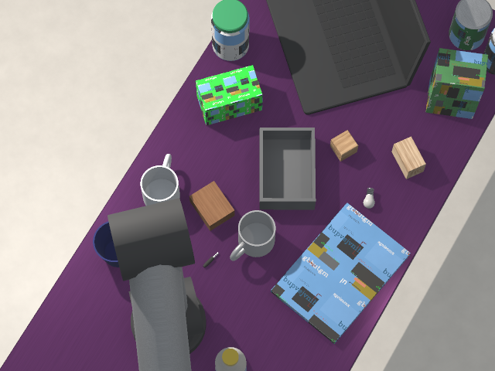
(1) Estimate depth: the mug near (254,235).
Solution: 2.89 m, roughly.
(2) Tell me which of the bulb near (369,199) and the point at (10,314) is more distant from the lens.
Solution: The point at (10,314), by depth.
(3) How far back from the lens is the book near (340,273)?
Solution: 2.85 m.
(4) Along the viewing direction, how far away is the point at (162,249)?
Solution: I'd estimate 2.31 m.
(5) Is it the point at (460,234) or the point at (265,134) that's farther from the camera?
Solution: The point at (460,234) is the farther one.
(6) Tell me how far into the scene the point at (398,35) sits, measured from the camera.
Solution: Somewhere near 2.96 m.
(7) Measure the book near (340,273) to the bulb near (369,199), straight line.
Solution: Around 0.16 m.
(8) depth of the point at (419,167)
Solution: Looks like 2.90 m.
